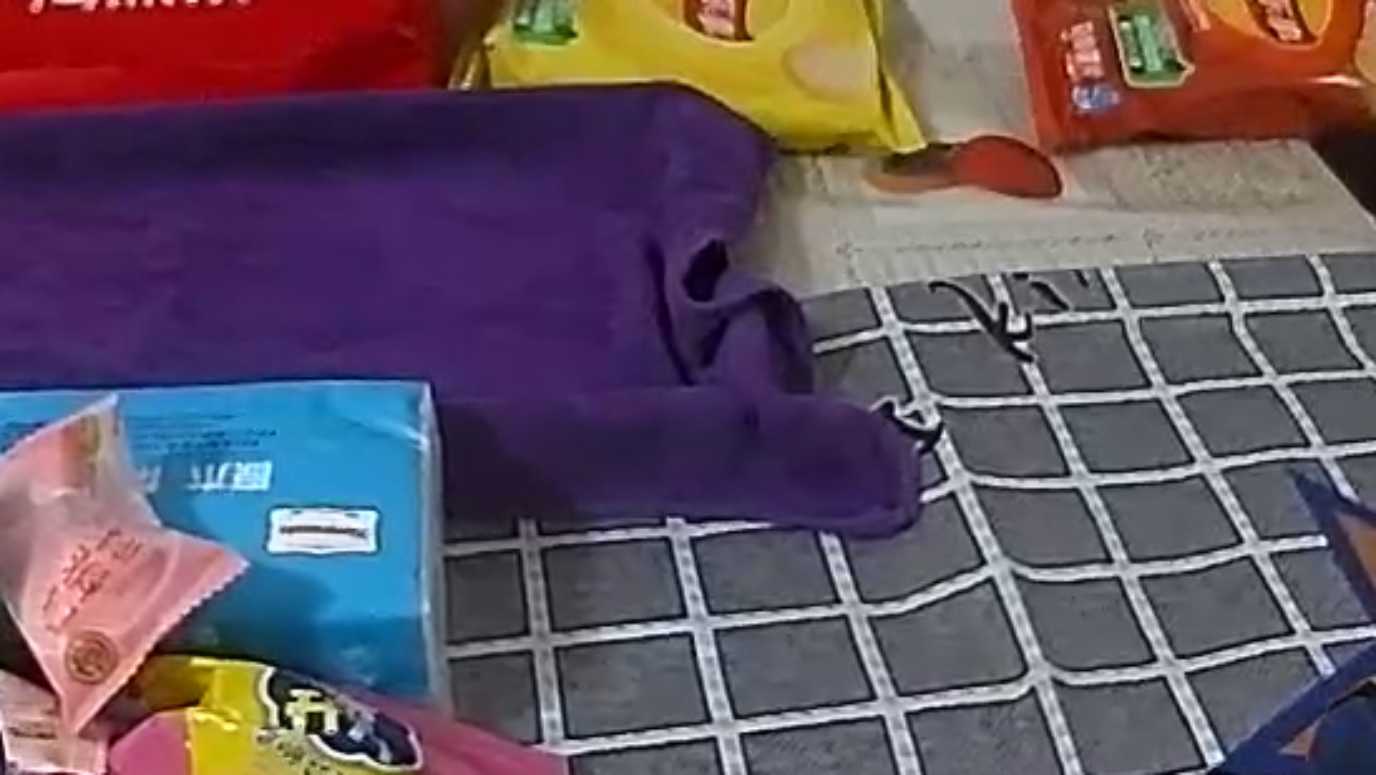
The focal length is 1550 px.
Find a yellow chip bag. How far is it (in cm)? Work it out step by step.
Position in the image: (768, 39)
Opposite edges: (495, 22), (895, 68)
Span in pixels = √((895 − 495)² + (68 − 22)²) = 403 px
Real span ≈ 16.7 cm
Distance from the camera = focal length × real span / span in pixels = 1550 × 16.7 / 403 = 64.2 cm
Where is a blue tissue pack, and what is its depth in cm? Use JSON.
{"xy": [320, 471], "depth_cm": 37.4}
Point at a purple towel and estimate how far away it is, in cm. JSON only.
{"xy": [529, 255], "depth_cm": 55.9}
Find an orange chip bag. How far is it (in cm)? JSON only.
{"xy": [1145, 28], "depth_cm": 65.6}
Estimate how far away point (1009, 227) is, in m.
0.590
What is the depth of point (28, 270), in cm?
54.9
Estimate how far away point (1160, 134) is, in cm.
65.2
